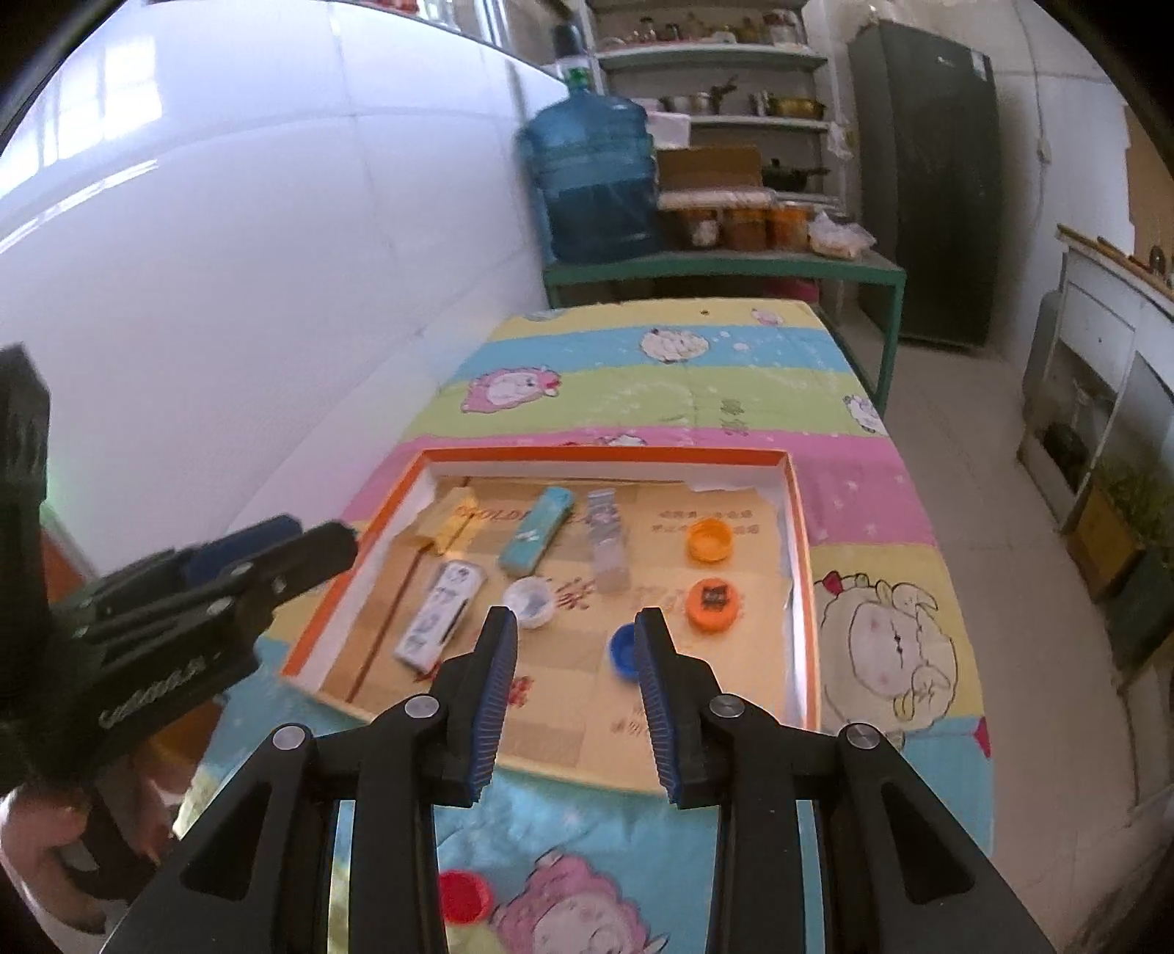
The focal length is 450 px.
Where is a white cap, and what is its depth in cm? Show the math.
Position in the image: (530, 599)
Edges: (517, 580), (548, 623)
Apparent size = √((548 - 517)² + (623 - 580)²) = 53 px
Real size ≈ 3.3 cm
Depth = focal length · real size / apparent size = 450 · 3.3 / 53 = 28.0 cm
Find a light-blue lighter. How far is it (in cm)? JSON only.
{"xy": [536, 530], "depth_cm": 30.6}
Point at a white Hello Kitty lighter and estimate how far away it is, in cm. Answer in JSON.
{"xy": [439, 613], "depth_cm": 26.8}
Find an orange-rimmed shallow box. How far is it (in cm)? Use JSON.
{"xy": [798, 514], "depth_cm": 25.6}
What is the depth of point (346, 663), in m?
0.264
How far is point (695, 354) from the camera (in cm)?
50.1
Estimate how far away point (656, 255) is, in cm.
86.9
